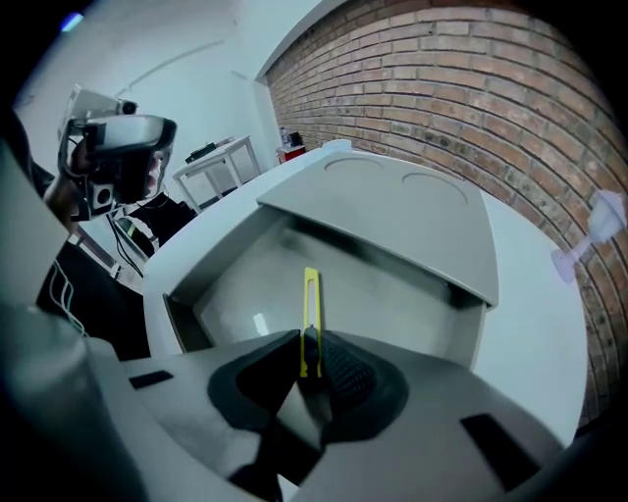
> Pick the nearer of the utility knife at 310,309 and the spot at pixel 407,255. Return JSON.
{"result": "spot at pixel 407,255"}
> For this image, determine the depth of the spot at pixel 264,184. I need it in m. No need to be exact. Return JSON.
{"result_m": 0.30}
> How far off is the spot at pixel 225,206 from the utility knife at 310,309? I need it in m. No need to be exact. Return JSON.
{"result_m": 0.28}
